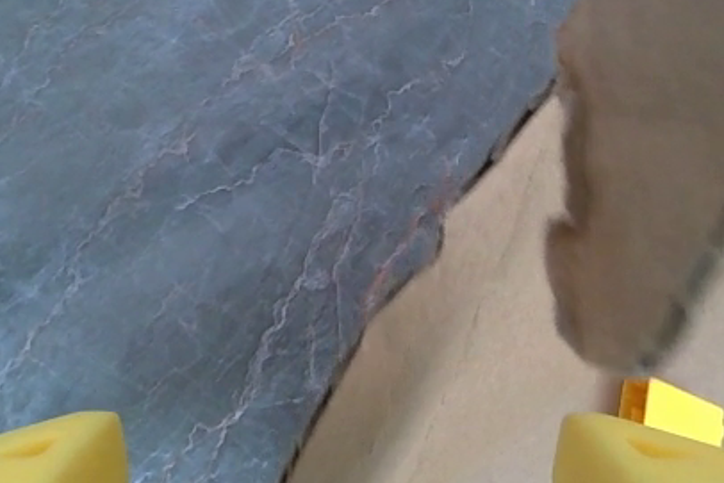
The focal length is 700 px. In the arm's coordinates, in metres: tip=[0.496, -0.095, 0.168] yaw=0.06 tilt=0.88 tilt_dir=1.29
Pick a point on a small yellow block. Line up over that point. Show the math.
Small yellow block: at (657, 405)
Where the gripper would land: (169, 449)
Offset right in the image ≈ 0.185 m
Offset up in the image ≈ 0.015 m
Image right, in the arm's axes = (cos(yaw), sin(yaw)) = (cos(0.06), sin(0.06)) = (0.998, 0.060)
Image up, in the arm's axes = (-sin(yaw), cos(yaw)) = (-0.060, 0.998)
Move = offset right × image right + offset up × image up = 0.185 × (0.998, 0.060) + 0.015 × (-0.060, 0.998) = (0.184, 0.026) m
Target = tip + move = (0.496, -0.095) + (0.184, 0.026) = (0.680, -0.069) m
Distance to move = √(0.184² + 0.026²) = 0.186 m
Already lined up (within 0.02 m)? 0.186 ≥ 0.02, so no
